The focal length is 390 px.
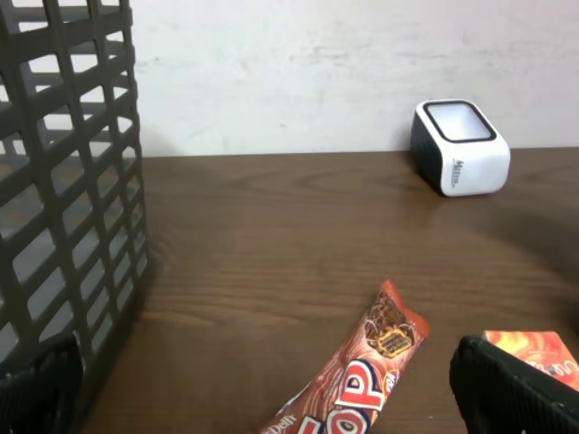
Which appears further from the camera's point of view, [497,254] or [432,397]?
[497,254]

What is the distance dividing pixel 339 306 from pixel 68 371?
26.6cm

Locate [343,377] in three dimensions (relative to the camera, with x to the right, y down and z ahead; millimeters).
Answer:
(35, 106, 260)

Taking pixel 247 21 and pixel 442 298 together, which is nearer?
pixel 442 298

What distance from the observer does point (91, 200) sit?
21.1 centimetres

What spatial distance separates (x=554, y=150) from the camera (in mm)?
619

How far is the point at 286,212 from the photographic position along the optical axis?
1.521ft

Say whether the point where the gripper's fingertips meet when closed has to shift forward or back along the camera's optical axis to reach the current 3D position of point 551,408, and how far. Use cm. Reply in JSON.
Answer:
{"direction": "back", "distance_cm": 2.9}

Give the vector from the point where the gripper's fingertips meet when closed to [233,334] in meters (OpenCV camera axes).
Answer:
(-0.038, 0.060, 0.214)

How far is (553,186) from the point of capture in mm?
521

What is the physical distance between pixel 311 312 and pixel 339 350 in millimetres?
44

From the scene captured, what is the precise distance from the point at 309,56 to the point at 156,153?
271 mm

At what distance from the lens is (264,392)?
0.27 meters

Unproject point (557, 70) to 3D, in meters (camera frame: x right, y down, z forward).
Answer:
(0.375, -0.206, 0.570)

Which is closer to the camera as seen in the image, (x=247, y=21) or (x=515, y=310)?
(x=515, y=310)

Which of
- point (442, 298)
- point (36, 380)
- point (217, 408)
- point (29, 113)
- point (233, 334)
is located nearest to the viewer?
point (36, 380)

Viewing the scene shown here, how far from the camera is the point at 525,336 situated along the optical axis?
0.28 meters

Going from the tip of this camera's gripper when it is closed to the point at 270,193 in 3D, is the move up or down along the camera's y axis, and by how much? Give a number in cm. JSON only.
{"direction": "up", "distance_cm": 6.4}

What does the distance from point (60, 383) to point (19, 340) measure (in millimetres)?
96

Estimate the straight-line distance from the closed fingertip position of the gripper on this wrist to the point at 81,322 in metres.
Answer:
0.17

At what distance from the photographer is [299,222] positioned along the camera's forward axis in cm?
44.6

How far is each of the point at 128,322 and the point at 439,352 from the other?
242 mm

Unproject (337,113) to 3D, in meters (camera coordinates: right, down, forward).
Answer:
(0.068, -0.151, 0.580)

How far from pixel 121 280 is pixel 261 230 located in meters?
0.19

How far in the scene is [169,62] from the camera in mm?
529

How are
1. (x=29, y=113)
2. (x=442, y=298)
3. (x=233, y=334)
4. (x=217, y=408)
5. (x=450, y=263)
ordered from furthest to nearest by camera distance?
(x=450, y=263) > (x=442, y=298) > (x=233, y=334) > (x=217, y=408) > (x=29, y=113)

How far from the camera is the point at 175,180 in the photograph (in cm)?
53.4
